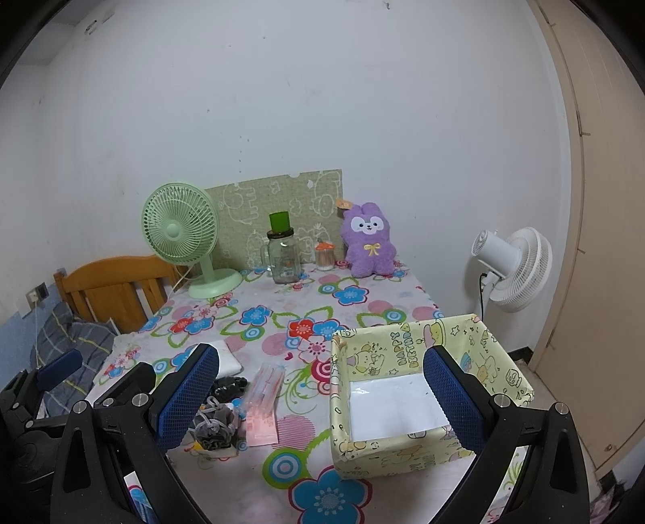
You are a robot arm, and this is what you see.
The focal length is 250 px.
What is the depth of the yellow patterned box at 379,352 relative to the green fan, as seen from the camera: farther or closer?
Closer.
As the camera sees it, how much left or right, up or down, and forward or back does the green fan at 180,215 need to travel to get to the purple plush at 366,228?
0.455 metres to the right, 0.013 metres down and 0.153 metres forward.
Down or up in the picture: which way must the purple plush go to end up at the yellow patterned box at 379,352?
Down.
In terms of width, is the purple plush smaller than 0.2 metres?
Yes.
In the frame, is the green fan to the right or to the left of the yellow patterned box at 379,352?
Left.
